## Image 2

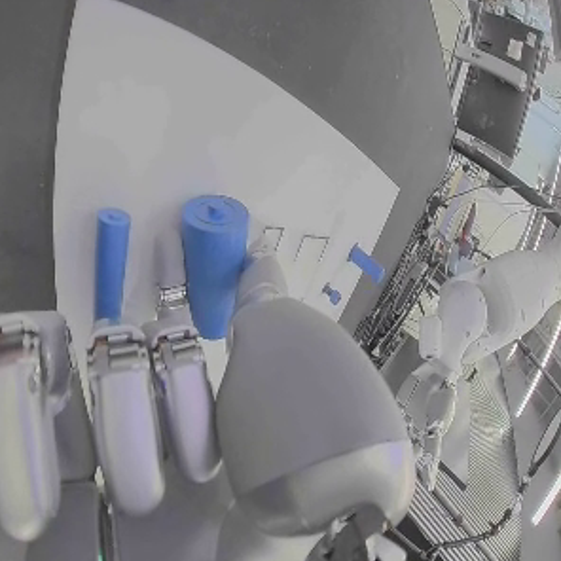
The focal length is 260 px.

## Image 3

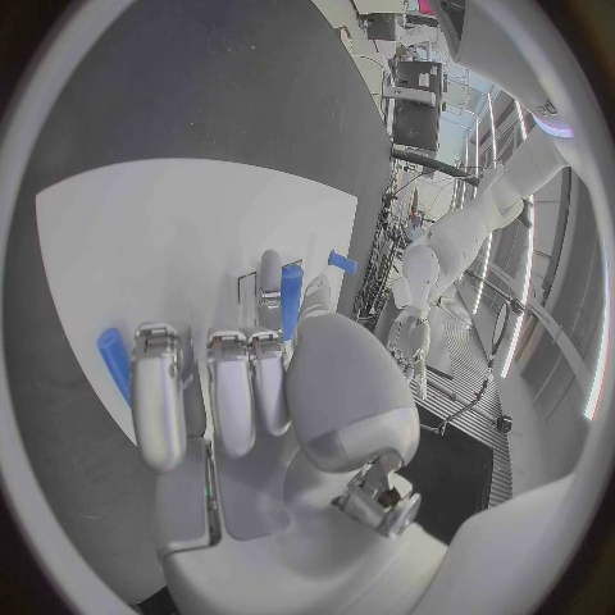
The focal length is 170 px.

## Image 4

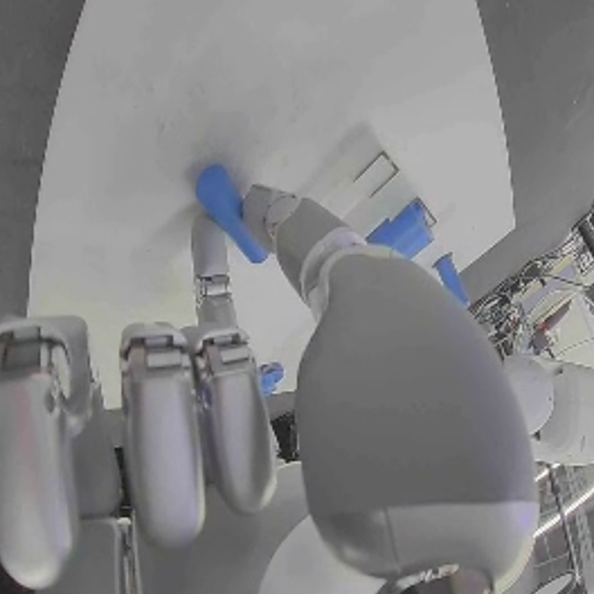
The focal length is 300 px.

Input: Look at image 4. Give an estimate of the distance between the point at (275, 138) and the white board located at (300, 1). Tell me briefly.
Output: Roughly 1.8 in.
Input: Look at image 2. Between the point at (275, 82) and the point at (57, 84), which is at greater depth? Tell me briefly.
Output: Looks like the point at (275, 82).
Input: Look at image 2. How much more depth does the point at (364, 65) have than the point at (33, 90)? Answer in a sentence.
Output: It's 4.9 in farther away.
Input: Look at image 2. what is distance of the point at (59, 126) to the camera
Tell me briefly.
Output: 2.5 in, roughly.
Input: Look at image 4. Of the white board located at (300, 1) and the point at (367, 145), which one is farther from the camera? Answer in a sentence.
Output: The point at (367, 145) sits farther back.
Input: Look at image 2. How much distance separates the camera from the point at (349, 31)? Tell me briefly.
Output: Estimated at 5.9 in.
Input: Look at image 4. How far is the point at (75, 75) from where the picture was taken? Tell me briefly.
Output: 2.6 in from the camera.
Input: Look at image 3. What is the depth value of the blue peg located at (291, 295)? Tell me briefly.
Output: 6.3 in or so.
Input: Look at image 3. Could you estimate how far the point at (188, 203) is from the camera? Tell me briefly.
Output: Around 3.3 in.
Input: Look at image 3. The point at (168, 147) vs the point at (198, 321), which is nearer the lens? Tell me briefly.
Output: The point at (168, 147), by the look of it.
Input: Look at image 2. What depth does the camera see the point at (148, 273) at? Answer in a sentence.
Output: That's 4.8 in.
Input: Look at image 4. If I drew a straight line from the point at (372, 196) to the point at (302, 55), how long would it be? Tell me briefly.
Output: Approximately 3.1 in.
